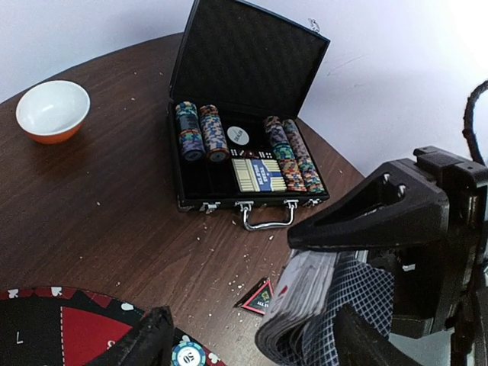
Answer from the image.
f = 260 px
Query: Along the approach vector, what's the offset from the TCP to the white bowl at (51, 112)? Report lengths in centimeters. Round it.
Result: approx. 26 centimeters
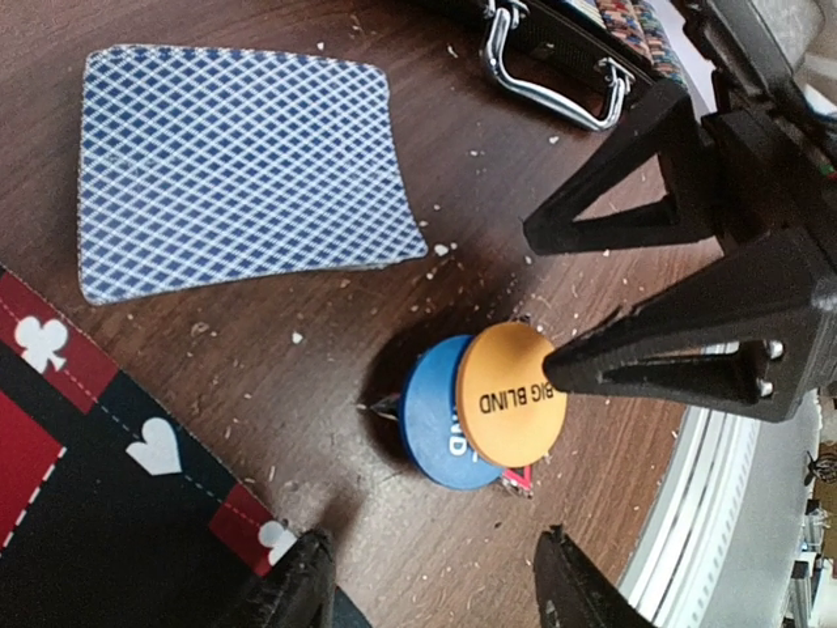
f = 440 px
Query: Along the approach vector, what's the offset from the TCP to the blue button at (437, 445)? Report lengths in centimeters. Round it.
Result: approx. 4 centimeters
